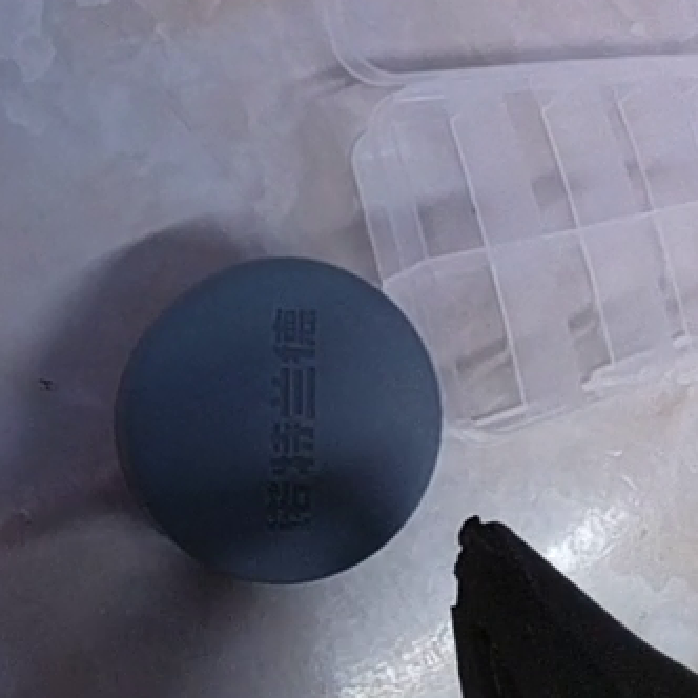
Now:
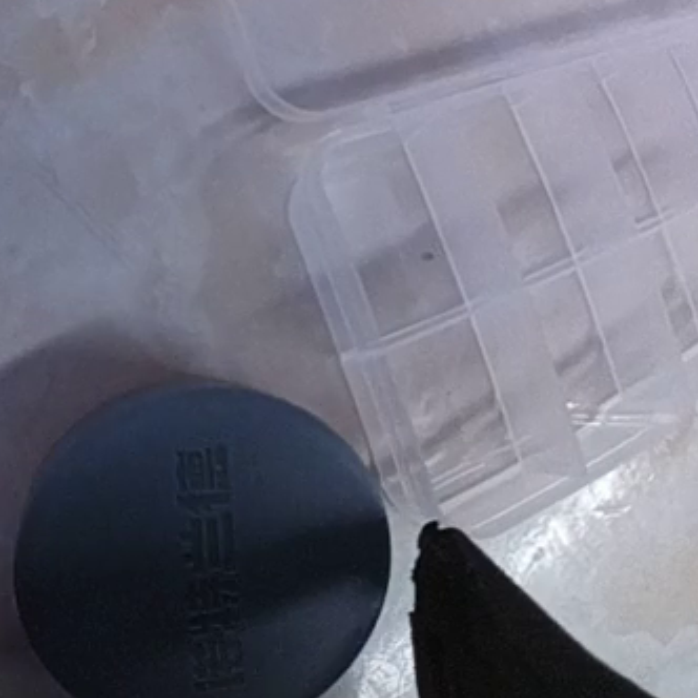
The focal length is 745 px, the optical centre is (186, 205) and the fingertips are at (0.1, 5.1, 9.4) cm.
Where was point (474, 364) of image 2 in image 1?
[492, 309]
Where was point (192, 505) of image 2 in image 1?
[283, 356]
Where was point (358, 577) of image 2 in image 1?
[415, 446]
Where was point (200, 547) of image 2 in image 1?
[287, 394]
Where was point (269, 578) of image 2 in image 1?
[340, 434]
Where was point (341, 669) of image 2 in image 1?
[391, 534]
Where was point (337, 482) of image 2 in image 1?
[403, 357]
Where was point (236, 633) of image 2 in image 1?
[308, 479]
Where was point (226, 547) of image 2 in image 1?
[308, 397]
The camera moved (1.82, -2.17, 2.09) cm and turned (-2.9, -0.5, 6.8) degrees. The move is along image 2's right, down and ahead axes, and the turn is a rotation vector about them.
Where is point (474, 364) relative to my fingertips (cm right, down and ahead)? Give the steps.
In image 1: (492, 309)
Lens distortion: significant, but it mostly cancels in the depth
Corrected for the turn = (492, 309) rotated by (2.9, 0.5, -6.8) degrees = (506, 234)
Disparity in y = 234 - 364 = -130 px
Pixels from centre = 234 - 205 = 29 px
Depth = (focal length * move down - pixels from centre * move ahead) / disparity = (745 * (-2.17) - 29 * 2.09) / (-130) = (-1616.65 - 60.61) / (-130) = -1677.26 / (-130) = 12.9 cm
Right of the camera ≈ 5.3 cm
Down from the camera ≈ 3.0 cm
From the fingertips = (right, down, depth) - fingertips = (5.3, 3.0, 12.9) - (0.1, 5.1, 9.4) = (5.2, -2.1, 3.5) cm
If I closed now, would that point be between the fingertips? no
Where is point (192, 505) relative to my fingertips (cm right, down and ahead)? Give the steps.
In image 1: (283, 356)
Lens distortion: significant, but it mostly cancels in the depth
Corrected for the turn = (283, 356) rotated by (2.9, 0.5, -6.8) degrees = (304, 305)
Disparity in y = 305 - 505 = -200 px
Pixels from centre = 305 - 205 = 100 px
Depth = (focal length * move down - pixels from centre * move ahead) / disparity = (745 * (-2.17) - 100 * 2.09) / (-200) = (-1616.65 - 209) / (-200) = -1825.65 / (-200) = 9.1 cm
Right of the camera ≈ 0.1 cm
Down from the camera ≈ 3.9 cm
From the fingertips = (right, down, depth) - fingertips = (0.1, 3.9, 9.1) - (0.1, 5.1, 9.4) = (0.0, -1.2, -0.3) cm
If I closed now, would that point be between the fingertips? maybe
